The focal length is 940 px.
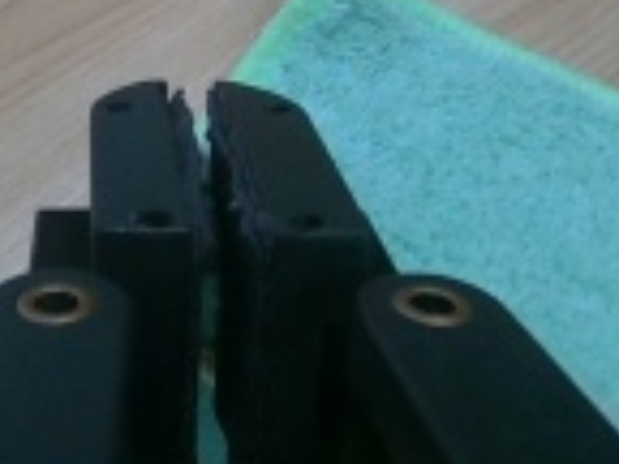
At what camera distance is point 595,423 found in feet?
0.23

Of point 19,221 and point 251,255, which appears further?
point 19,221

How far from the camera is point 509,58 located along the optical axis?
8.56 inches

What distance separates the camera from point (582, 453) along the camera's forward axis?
67 millimetres

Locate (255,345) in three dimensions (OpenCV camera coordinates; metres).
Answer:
(-0.005, 0.011, 0.088)

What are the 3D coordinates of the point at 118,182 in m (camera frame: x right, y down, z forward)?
(-0.020, -0.005, 0.095)

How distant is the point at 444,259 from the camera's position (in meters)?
0.19

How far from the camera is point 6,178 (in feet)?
0.56

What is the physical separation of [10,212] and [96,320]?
10.1cm

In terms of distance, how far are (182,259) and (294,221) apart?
11 millimetres

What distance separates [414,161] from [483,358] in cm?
12.4

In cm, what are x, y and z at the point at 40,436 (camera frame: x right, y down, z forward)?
(-1.8, 1.4, 6.3)

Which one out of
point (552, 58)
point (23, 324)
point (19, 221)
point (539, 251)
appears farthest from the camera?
point (552, 58)

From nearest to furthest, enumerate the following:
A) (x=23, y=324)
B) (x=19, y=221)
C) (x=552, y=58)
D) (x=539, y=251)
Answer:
(x=23, y=324) < (x=19, y=221) < (x=539, y=251) < (x=552, y=58)

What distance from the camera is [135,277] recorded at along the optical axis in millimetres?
87

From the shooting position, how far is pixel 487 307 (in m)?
0.08

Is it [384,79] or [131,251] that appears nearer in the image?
[131,251]

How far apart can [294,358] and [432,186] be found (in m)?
0.11

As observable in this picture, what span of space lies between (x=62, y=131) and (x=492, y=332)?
0.12 metres

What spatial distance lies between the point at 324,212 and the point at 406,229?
3.91 inches

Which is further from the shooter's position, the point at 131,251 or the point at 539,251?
the point at 539,251

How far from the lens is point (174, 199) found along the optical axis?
3.66 inches

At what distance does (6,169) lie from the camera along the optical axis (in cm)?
17.3
